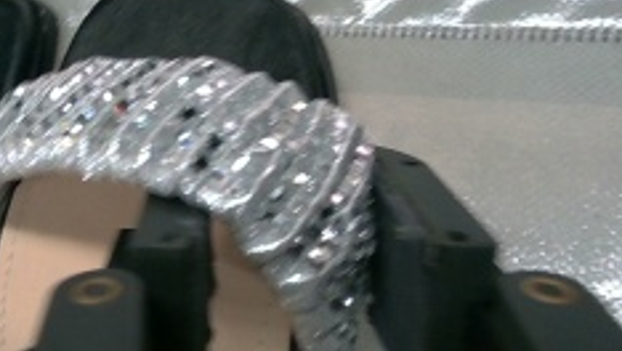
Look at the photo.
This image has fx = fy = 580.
Of the surface at (527, 134) and the surface at (469, 275), which lies nearer to the camera?
the surface at (469, 275)
Has the surface at (548, 30) got more than 20 centimeters of space between it and the camera? Reply YES or NO.
NO
dist the surface at (514, 6) to the surface at (328, 75)? Answer in centimetres.
The distance is about 4.3 centimeters.
Depth reading at the surface at (514, 6)? Answer in centimetres.
I'd estimate 13.1 centimeters.
From the camera, how far is the surface at (474, 126)? Answer in centimetres.
About 12.5 centimeters.
Compute the depth of the surface at (447, 14) in camera coordinates. Answer in centimetres.
13.5 centimeters from the camera.
What's the distance to the surface at (328, 75) from the camera position? Answer in centimetres.
That's 13.6 centimeters.
